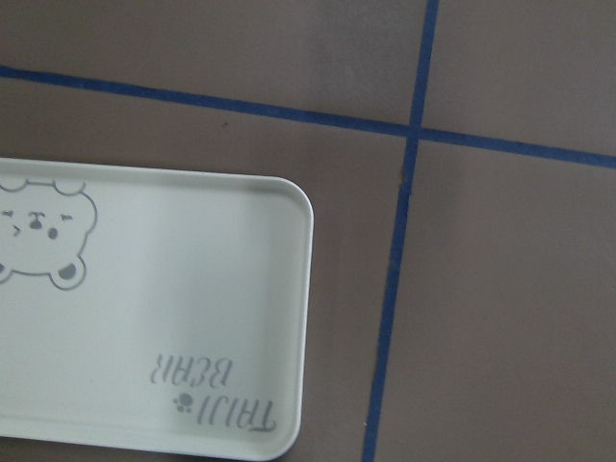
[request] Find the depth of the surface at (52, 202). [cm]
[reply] 37.9 centimeters
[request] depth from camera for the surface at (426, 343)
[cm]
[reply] 36.5 centimeters
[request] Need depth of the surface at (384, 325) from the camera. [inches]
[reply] 14.4 inches
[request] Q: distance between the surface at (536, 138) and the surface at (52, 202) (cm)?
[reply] 41.5 centimeters
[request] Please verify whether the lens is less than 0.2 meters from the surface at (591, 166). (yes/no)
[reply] no
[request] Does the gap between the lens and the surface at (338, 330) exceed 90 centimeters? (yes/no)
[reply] no
